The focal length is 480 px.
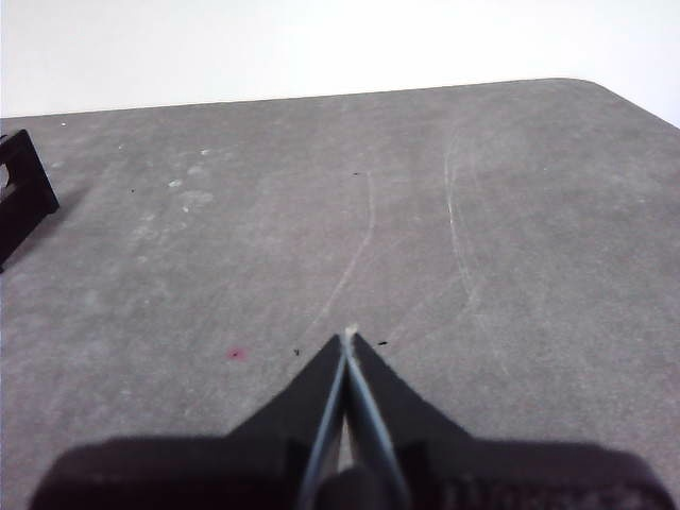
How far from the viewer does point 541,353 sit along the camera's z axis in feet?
0.93

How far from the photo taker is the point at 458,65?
0.73 metres

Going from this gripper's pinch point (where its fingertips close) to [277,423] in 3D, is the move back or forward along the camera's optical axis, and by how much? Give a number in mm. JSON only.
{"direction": "back", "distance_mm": 51}

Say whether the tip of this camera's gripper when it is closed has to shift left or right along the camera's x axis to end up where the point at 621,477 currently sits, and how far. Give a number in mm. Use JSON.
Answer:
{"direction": "right", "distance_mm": 30}

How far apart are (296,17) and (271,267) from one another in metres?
0.46

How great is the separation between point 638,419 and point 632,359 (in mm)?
43

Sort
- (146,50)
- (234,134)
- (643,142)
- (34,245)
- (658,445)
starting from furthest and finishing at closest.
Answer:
(146,50), (234,134), (643,142), (34,245), (658,445)

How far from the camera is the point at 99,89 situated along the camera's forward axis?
0.71 m

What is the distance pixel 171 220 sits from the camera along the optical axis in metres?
0.43

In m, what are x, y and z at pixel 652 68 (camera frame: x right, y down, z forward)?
(0.460, -0.280, 0.725)

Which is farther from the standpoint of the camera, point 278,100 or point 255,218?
point 278,100

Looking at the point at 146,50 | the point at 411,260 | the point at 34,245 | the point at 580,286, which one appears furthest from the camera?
the point at 146,50

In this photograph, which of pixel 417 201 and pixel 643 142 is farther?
pixel 643 142

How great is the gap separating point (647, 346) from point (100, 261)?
39.1 centimetres

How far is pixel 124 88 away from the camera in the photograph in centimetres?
71.1

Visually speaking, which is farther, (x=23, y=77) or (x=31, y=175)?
(x=23, y=77)

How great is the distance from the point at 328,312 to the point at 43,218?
0.31m

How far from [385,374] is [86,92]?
0.77 meters

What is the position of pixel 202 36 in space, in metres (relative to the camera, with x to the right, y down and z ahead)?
(-0.206, -0.306, 0.680)

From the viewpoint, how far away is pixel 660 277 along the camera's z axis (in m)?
0.34

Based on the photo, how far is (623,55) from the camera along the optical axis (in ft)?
2.36

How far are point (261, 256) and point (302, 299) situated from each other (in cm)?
6.5

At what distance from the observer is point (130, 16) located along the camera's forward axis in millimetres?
659

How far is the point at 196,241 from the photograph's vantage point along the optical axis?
0.40 m

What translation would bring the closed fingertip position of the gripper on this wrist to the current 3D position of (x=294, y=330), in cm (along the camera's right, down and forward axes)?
(-3.5, 2.4, 17.6)

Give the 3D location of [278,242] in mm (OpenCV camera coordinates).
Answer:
(-58, -9, 397)

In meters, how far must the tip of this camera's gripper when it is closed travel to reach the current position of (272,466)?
0.08
